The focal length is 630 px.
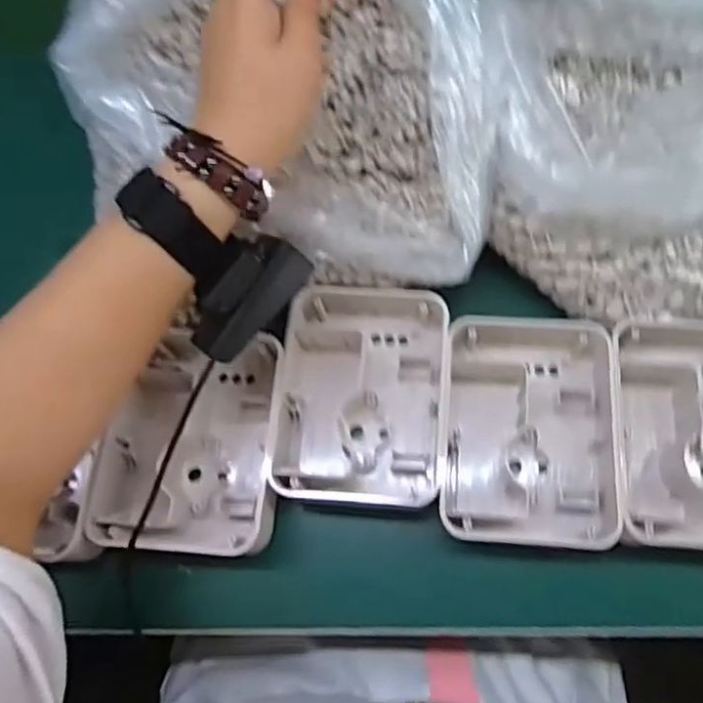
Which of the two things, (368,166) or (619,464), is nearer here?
(619,464)

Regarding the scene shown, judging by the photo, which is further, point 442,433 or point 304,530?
point 304,530

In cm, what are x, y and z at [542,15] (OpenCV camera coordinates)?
(13.3, -23.4, 41.4)

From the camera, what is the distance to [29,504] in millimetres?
306

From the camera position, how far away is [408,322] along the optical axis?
415mm

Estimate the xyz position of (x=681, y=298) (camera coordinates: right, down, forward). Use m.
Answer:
(0.204, -0.033, 0.372)

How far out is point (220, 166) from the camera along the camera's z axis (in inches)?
11.47

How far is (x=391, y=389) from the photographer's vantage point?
413mm

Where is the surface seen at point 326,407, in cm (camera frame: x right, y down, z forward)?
(-1.5, 3.6, 41.4)

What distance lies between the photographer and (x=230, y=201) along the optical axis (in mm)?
300

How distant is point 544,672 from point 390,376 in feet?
0.781

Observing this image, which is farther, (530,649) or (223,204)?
(530,649)

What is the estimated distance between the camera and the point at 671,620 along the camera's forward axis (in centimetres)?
38.0

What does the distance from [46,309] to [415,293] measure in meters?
0.205

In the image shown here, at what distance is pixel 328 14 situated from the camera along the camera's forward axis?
421 millimetres

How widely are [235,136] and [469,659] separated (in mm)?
367

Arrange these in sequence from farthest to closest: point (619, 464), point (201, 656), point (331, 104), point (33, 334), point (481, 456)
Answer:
point (201, 656) → point (331, 104) → point (481, 456) → point (619, 464) → point (33, 334)

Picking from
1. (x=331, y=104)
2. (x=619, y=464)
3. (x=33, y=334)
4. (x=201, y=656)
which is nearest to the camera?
(x=33, y=334)

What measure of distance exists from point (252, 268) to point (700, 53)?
33.5 cm

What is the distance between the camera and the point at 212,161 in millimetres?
291

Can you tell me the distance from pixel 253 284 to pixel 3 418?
124mm

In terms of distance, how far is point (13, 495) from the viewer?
11.75 inches

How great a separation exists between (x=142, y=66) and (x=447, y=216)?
0.666 ft
